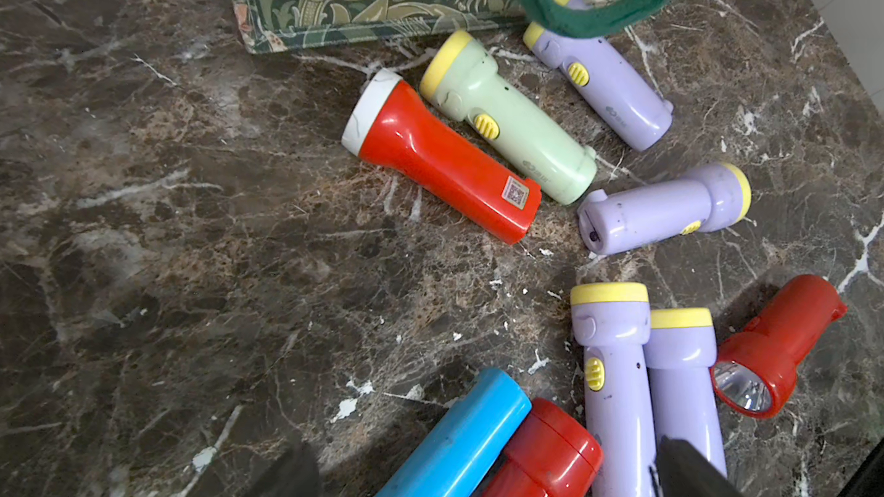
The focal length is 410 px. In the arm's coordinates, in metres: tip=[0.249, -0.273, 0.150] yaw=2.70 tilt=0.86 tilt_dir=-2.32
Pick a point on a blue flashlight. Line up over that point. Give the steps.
Blue flashlight: at (425, 487)
Spot straight below the gripper: (398, 421)
Gap right in the image ~ 0.009 m
Gap up in the image ~ -0.024 m
Image right, in the arm's axes = (cos(yaw), sin(yaw)) = (cos(2.70), sin(2.70)) = (-0.904, 0.427)
Image up, in the arm's axes = (-sin(yaw), cos(yaw)) = (-0.427, -0.904)
Move = gap right * image right + gap up * image up = 0.009 * (-0.904, 0.427) + (-0.024) * (-0.427, -0.904) = (0.002, 0.026) m
New position = tip + move = (0.249, -0.273) + (0.002, 0.026) = (0.251, -0.247) m
Length of the move = sqrt(0.002**2 + 0.026**2) = 0.026 m
Already lined up (within 0.02 m)? 0.026 >= 0.02, so no
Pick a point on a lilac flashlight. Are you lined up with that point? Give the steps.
Lilac flashlight: at (604, 85)
Spot straight below the gripper: (398, 421)
Gap right in the image ~ 0.129 m
Gap up in the image ~ 0.208 m
Image right, in the arm's axes = (cos(yaw), sin(yaw)) = (cos(2.70), sin(2.70)) = (-0.904, 0.427)
Image up, in the arm's axes = (-sin(yaw), cos(yaw)) = (-0.427, -0.904)
Move = gap right * image right + gap up * image up = 0.129 * (-0.904, 0.427) + 0.208 * (-0.427, -0.904) = (-0.205, -0.133) m
New position = tip + move = (0.249, -0.273) + (-0.205, -0.133) = (0.044, -0.406) m
Length of the move = sqrt((-0.205)**2 + (-0.133)**2) = 0.244 m
Lined up (within 0.02 m)? 0.244 >= 0.02, so no
